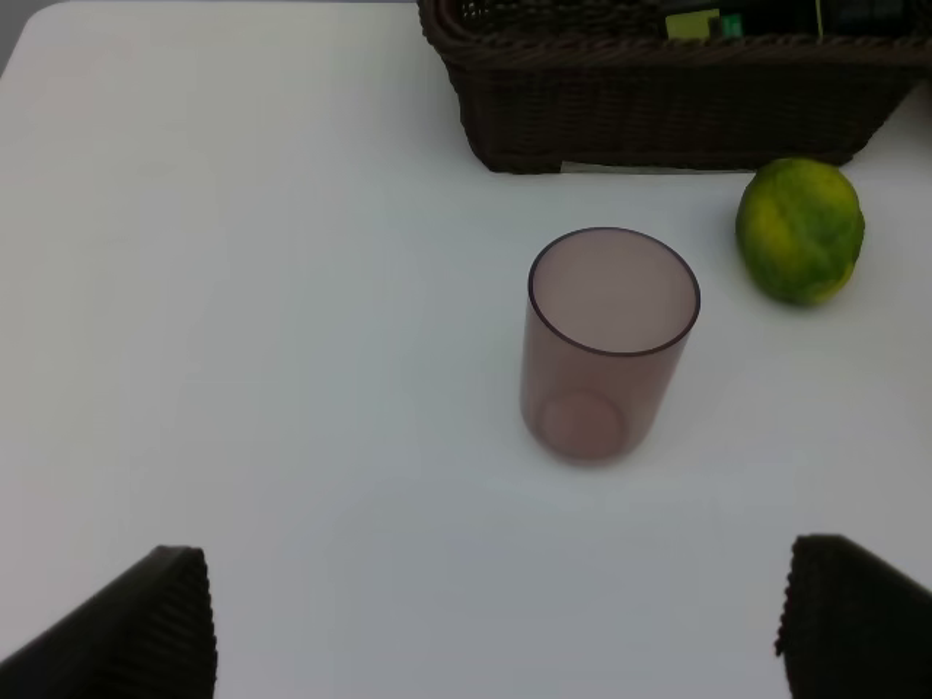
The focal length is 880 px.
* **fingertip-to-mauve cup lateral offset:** Right: 0.06 m.
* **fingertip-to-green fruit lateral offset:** Right: 0.16 m.
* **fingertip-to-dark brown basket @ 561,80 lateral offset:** Right: 0.04 m.
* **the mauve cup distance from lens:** 0.37 m.
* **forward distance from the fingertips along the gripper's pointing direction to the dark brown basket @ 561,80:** 0.38 m.
